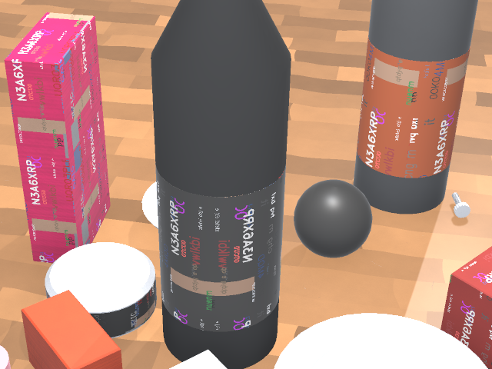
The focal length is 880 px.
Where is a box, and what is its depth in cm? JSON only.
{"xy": [60, 133], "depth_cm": 67.3}
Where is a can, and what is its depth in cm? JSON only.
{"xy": [108, 284], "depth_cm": 67.1}
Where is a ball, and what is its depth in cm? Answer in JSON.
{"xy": [333, 218], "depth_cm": 71.9}
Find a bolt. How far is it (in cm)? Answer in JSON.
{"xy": [460, 207], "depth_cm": 80.7}
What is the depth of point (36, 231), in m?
0.730
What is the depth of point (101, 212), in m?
0.792
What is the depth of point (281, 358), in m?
0.637
